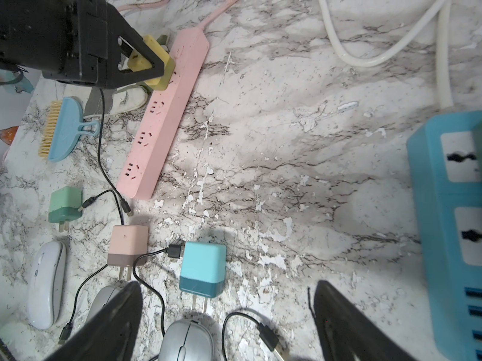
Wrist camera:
Q1. how far forward along the approach axis is the teal charger cube at (203,265) relative to the finger tips
(in centimeters)
A1. 7.8 cm.

Q2. how far forward along the approach axis is the pink charger cube at (126,247) relative to the finger tips
(in centimeters)
A2. 11.5 cm.

Q3. how far forward along the approach axis is the blue multi-socket block relative to the finger tips
(in centimeters)
A3. 4.9 cm.

Q4. how far forward along the approach axis is the black USB plug relative to the finger tips
(in centimeters)
A4. 10.8 cm.

Q5. how far forward along the approach axis is the mint-green charger cube at (66,205) relative to the finger tips
(in centimeters)
A5. 19.0 cm.

Q6. Find the left/right offset of the blue multi-socket block relative to the tips of the gripper. (in centimeters)
A6. 15.7 cm right.

Q7. Figure out whether the black USB plug lies left or right of the hand.
A7. Left.

